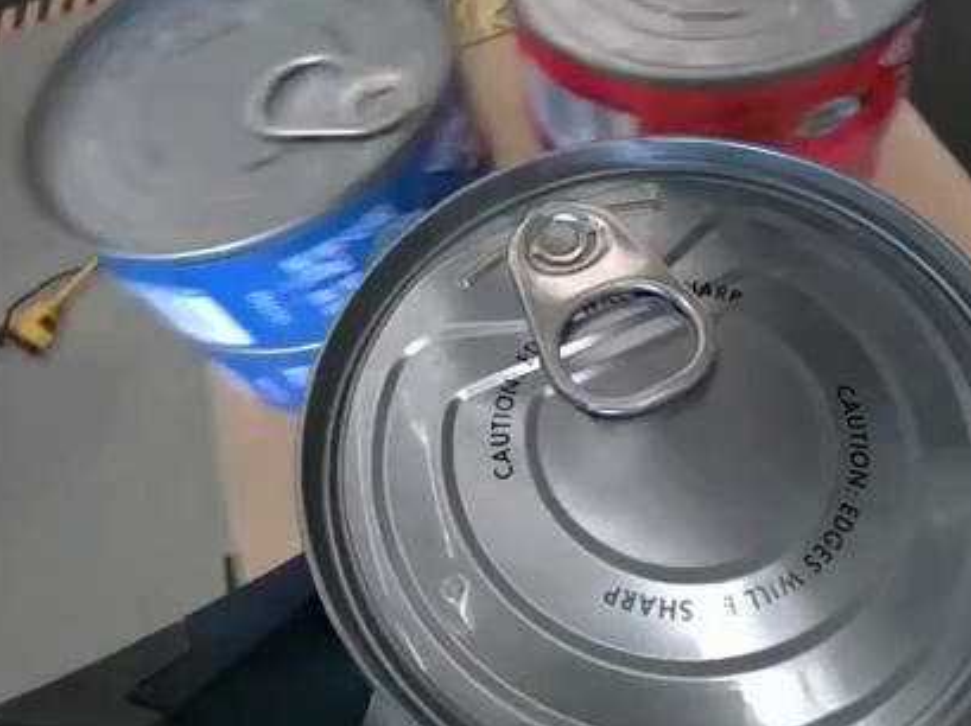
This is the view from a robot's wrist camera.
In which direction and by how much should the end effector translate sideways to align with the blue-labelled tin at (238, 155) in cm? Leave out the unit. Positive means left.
7.4
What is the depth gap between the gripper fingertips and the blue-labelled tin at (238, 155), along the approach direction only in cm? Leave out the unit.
4.7
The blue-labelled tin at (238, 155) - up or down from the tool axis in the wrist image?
up
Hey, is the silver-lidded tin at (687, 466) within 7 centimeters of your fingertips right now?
Yes
